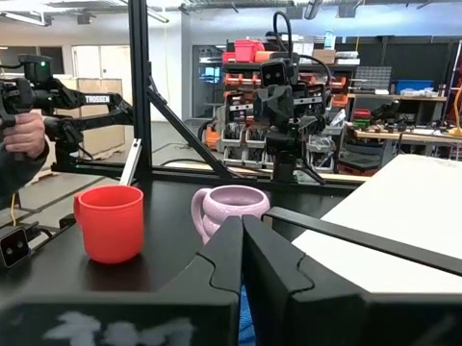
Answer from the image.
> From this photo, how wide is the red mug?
3.3 in.
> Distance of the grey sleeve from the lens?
22.1 in.
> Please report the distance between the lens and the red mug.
16.0 in.
